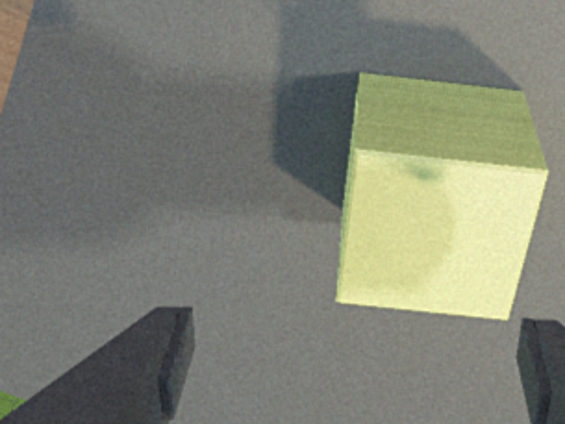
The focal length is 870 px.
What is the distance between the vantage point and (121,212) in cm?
30.6

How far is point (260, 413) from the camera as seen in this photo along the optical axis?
353 millimetres

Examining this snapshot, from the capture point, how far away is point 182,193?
0.984ft

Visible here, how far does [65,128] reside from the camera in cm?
29.1

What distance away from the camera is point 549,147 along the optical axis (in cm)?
27.7

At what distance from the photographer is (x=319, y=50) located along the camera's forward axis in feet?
0.877

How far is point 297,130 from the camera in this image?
0.927 feet

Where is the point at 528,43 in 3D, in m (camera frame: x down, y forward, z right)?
(-0.050, 0.259, 0.074)

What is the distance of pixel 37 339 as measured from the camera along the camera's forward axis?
0.342 m

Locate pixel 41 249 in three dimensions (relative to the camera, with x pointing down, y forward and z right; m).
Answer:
(0.013, 0.318, -0.085)

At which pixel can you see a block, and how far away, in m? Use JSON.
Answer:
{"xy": [438, 197], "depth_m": 0.232}
